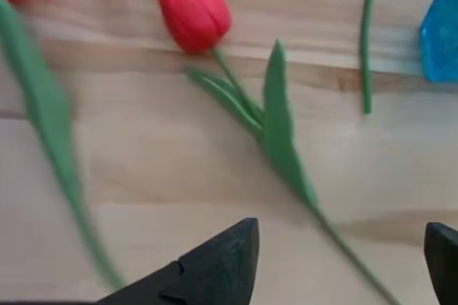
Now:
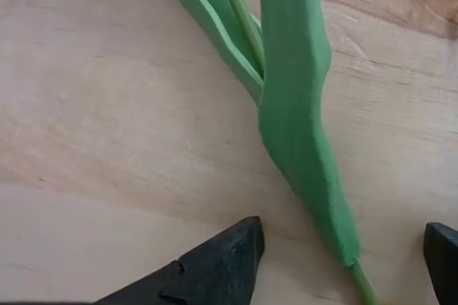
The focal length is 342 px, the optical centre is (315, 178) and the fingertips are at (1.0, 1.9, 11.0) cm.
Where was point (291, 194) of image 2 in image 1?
[280, 181]
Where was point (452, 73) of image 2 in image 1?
[345, 107]
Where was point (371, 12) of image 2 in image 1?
[301, 83]
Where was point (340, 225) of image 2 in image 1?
[309, 191]
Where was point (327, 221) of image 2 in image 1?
[302, 191]
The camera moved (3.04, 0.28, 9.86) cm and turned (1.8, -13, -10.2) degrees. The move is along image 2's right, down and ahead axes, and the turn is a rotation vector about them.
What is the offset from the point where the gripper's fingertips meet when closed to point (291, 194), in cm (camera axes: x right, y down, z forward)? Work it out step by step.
Same point in image 1: (280, 181)
Lens distortion: small
Corrected for the turn = (280, 181) rotated by (-1.8, 13, 10.2) degrees = (357, 192)
Disparity in x = 357 − 291 = 66 px
Pixels from centre = 357 − 315 = 42 px
Depth = (focal length × move right − pixels from centre × move ahead) / disparity = (342 × 3.04 − 42 × 9.86) / 66 = (1039.68 − 414.12) / 66 = 625.56 / 66 = 9.5 cm
Right of the camera = (x − centre x) × depth / focal length = (291 − 315) × 9.5 / 342 = -0.7 cm
Down from the camera = (y − centre y) × depth / focal length = (194 − 178) × 9.5 / 342 = 0.4 cm
From the fingertips = (right, down, depth) − fingertips = (-0.7, 0.4, 9.5) − (1.0, 1.9, 11.0) = (-1.7, -1.5, -1.5) cm
Between the fingers? no
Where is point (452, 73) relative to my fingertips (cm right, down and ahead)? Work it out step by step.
Same point in image 1: (345, 107)
Lens distortion: small
Corrected for the turn = (345, 107) rotated by (-1.8, 13, 10.2) degrees = (437, 129)
Disparity in y = 129 − 73 = 56 px
Pixels from centre = 129 − 178 = -49 px
Depth = (focal length × move down − pixels from centre × move ahead) / disparity = (342 × 0.28 − (-49) × 9.86) / 56 = (95.76 − (-483.14)) / 56 = 578.9 / 56 = 10.3 cm
Right of the camera = (x − centre x) × depth / focal length = (452 − 315) × 10.3 / 342 = 4.1 cm
Down from the camera = (y − centre y) × depth / focal length = (73 − 178) × 10.3 / 342 = -3.2 cm
From the fingertips = (right, down, depth) − fingertips = (4.1, -3.2, 10.3) − (1.0, 1.9, 11.0) = (3.1, -5.1, -0.7) cm
Between the fingers? no
